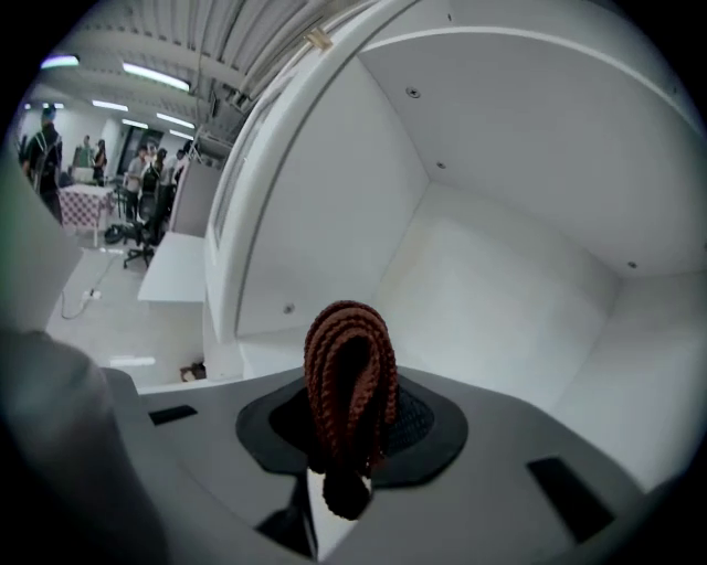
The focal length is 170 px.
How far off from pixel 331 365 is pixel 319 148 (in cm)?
16.5

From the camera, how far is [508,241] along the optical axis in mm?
202

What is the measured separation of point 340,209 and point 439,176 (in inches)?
8.12

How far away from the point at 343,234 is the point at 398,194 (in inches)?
4.47

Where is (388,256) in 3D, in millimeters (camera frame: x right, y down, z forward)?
(61, -44, 299)

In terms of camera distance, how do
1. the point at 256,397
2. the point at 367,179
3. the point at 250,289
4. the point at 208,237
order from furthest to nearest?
1. the point at 208,237
2. the point at 367,179
3. the point at 250,289
4. the point at 256,397

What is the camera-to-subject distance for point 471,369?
0.224 meters

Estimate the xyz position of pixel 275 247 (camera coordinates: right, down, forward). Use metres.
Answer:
(-0.074, -0.031, 0.146)

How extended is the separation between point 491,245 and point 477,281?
6.2cm

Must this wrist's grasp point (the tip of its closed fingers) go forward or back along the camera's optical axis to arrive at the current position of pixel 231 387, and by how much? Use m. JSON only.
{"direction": "back", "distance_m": 0.047}

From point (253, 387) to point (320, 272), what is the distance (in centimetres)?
15.2

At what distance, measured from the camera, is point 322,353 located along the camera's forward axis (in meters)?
0.067

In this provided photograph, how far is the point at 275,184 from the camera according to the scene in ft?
0.386

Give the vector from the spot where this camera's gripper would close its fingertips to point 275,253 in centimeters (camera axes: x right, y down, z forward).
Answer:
(-6.8, -7.9, 4.2)

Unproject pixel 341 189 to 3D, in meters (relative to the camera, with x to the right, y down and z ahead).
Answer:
(-0.014, -0.097, 0.163)

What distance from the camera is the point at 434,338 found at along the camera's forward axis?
26.6 centimetres

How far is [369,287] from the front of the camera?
30.5 cm

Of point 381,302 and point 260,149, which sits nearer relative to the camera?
point 260,149

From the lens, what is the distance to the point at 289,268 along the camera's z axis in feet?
0.554

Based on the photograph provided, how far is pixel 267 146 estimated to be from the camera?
10.1 centimetres

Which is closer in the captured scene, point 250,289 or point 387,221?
point 250,289

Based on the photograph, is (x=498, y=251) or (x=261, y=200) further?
(x=498, y=251)

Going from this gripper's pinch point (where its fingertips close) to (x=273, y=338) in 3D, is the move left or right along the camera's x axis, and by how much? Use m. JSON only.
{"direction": "left", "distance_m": 0.089}

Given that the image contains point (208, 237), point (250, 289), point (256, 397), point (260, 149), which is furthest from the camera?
point (208, 237)

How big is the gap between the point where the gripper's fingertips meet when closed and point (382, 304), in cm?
22.7

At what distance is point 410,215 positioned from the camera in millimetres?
284

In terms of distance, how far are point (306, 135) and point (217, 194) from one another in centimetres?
30.1
